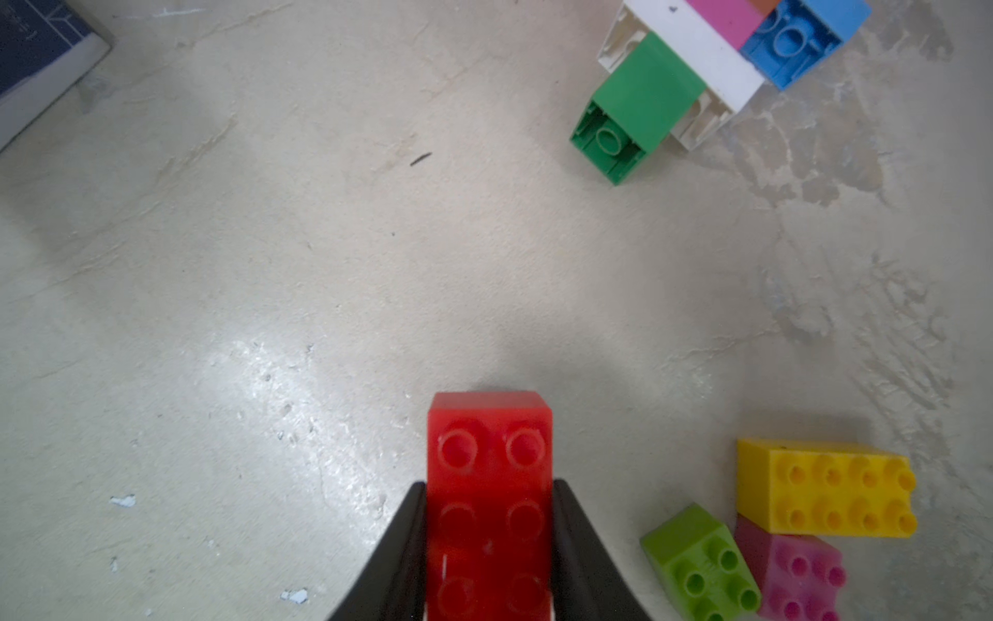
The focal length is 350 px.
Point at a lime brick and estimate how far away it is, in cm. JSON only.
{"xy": [699, 565], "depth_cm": 14.3}
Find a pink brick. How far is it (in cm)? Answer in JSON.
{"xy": [795, 575], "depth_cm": 14.1}
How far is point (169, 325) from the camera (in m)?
0.152
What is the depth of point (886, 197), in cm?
18.1
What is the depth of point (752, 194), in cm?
17.6
